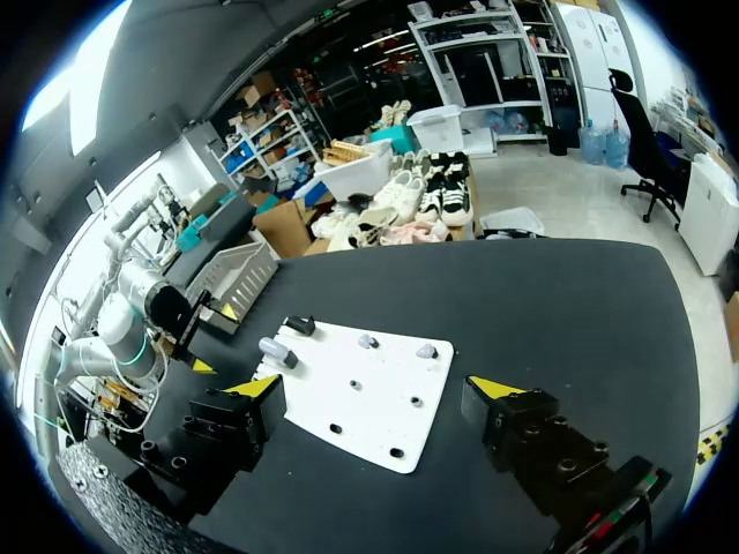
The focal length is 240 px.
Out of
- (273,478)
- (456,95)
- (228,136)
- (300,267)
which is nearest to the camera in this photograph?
(273,478)

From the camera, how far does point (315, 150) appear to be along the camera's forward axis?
10.229ft

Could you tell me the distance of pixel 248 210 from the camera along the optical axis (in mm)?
1378

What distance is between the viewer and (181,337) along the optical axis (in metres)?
0.306

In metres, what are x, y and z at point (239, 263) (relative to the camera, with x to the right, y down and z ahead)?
(-0.437, -0.085, 0.701)

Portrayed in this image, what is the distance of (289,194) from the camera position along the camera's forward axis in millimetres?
3280

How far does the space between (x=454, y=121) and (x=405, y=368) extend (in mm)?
1306

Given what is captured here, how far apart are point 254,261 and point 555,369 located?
0.606m

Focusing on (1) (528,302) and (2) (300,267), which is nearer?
(1) (528,302)

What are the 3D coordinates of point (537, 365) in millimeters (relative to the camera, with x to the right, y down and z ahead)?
(177, 82, 213)

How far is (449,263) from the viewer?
1.202 feet

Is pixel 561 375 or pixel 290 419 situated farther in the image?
pixel 290 419

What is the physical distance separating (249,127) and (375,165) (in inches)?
132.91

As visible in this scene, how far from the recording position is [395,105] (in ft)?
4.147

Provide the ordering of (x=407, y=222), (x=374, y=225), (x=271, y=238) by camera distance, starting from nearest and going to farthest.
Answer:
(x=374, y=225)
(x=407, y=222)
(x=271, y=238)

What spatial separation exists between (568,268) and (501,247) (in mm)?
114

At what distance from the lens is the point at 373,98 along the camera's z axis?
109.12 inches

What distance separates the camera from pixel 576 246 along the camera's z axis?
27.8 centimetres

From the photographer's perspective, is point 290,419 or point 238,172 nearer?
point 290,419

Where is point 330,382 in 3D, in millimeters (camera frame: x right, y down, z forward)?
(-58, 123, 302)

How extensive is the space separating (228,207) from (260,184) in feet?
9.389

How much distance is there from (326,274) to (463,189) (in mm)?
624

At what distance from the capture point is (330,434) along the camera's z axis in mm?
251
